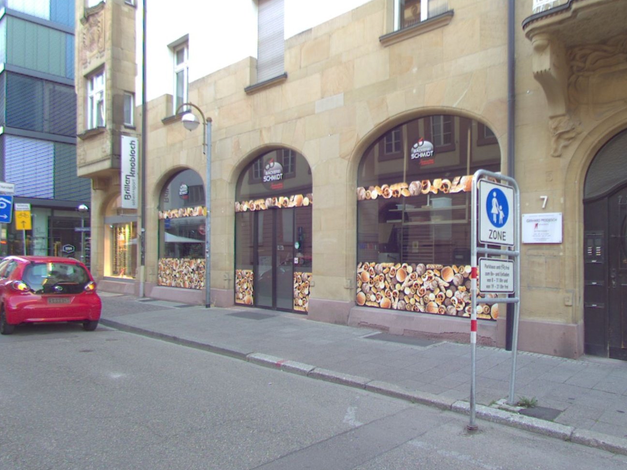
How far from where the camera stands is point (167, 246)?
15.5m

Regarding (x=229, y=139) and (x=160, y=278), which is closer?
(x=229, y=139)

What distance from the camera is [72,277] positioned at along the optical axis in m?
10.4

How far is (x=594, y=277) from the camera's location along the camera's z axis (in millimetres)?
6093

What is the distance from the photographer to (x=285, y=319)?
396 inches

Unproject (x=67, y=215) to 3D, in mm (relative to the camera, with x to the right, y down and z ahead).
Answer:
(-14174, -1095, 29613)

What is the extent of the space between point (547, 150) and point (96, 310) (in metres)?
8.78

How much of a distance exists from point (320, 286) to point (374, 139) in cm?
294

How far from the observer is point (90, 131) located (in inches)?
640

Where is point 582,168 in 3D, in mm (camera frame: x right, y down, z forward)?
(3543, -853, 6042)

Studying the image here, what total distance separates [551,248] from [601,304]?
0.95 meters

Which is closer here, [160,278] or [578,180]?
[578,180]

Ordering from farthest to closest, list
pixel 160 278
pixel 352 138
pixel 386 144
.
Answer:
pixel 160 278 → pixel 386 144 → pixel 352 138

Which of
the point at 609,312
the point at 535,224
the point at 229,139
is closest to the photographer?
the point at 609,312

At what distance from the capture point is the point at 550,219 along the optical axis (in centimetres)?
628

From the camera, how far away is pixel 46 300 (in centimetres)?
954

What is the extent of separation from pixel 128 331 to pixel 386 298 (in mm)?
5259

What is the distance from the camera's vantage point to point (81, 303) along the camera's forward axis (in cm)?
993

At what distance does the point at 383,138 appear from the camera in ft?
29.7

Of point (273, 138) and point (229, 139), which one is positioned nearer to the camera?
point (273, 138)

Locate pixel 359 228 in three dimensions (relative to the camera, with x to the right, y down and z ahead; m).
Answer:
(0.88, -0.11, 9.11)

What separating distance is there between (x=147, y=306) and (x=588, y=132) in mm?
11304

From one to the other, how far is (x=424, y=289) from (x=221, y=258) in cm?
588
